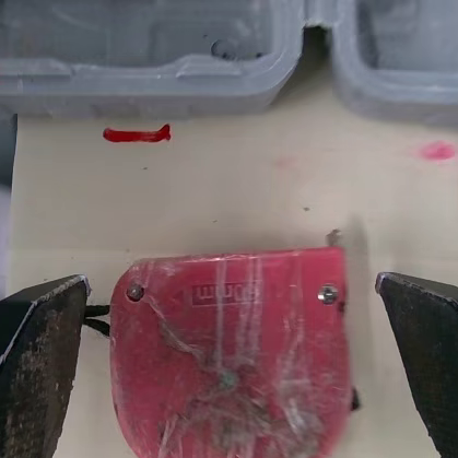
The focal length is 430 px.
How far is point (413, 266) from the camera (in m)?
0.115
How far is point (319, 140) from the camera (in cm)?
12.0
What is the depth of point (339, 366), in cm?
9.6
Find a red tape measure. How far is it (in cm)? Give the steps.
Pixel: (224, 372)
Edge pixels: (112, 381), (349, 367)
Size in the image = √((349 − 112)² + (381 − 367)²) = 237 px
Actual size ≈ 5.3 cm
Distance from the camera = focal length × actual size ÷ size in the image = 430 × 5.3 ÷ 237 = 9.6 cm
